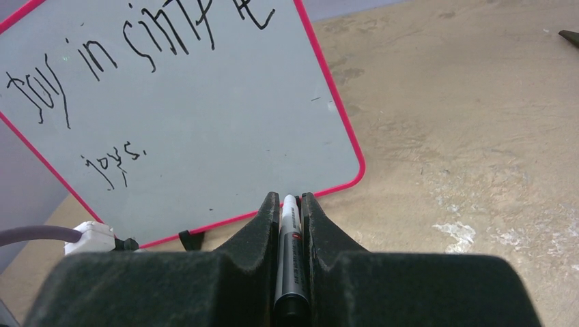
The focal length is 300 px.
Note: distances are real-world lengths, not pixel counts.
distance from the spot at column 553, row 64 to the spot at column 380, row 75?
19.3cm
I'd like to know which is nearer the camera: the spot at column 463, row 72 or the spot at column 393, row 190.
the spot at column 393, row 190
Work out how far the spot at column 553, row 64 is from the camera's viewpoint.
31.6cm
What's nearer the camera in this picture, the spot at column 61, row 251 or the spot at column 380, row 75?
the spot at column 380, row 75
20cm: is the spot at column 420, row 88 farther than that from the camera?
yes
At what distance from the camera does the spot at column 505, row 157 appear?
28.0cm
